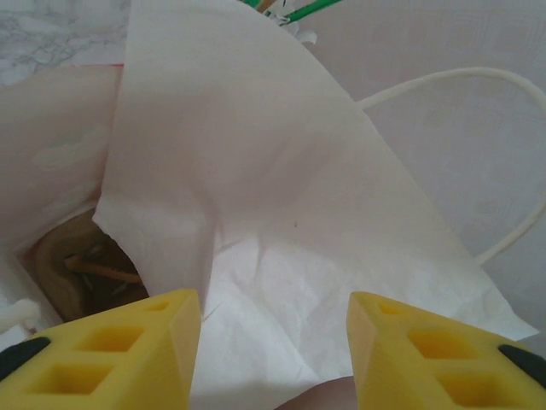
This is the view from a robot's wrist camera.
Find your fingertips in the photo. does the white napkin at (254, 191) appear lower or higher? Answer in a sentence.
The white napkin at (254, 191) is higher in the photo.
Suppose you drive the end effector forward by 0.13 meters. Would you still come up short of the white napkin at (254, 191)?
no
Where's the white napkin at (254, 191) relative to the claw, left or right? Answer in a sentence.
For the white napkin at (254, 191), it's left.
